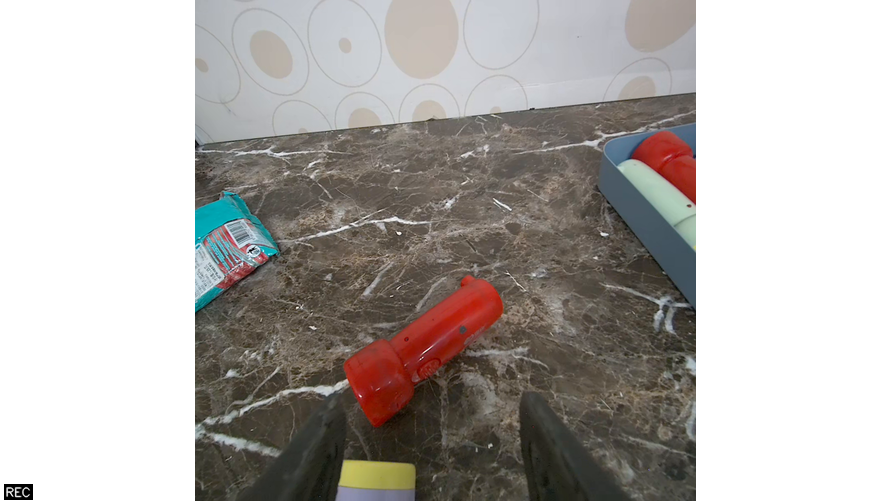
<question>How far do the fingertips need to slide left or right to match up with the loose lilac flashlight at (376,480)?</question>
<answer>Left 1.1 inches.</answer>
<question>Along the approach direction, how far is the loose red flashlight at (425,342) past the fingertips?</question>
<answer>3.3 inches.</answer>
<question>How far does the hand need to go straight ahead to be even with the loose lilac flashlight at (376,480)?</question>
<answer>0.6 inches.</answer>
